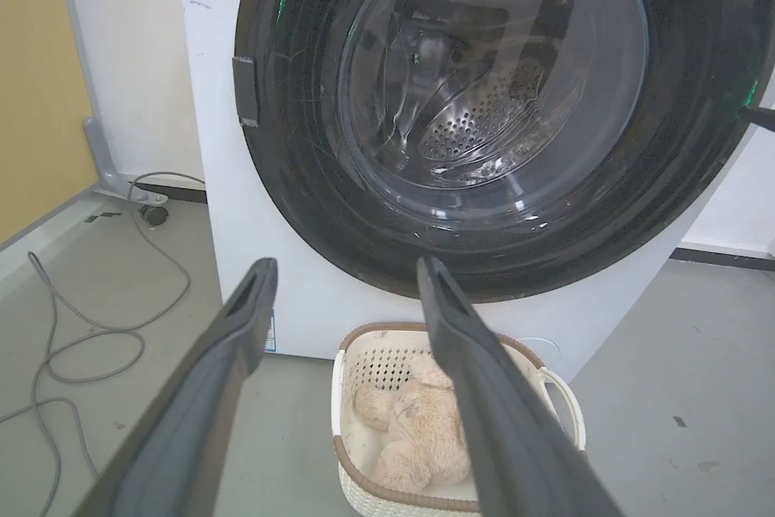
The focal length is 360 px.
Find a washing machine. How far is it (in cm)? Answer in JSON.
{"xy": [219, 213], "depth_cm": 46.3}
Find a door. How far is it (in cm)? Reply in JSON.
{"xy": [299, 177], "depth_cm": 39.3}
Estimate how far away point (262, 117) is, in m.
0.35
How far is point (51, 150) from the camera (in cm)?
80.4
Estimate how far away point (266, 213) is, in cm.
45.8
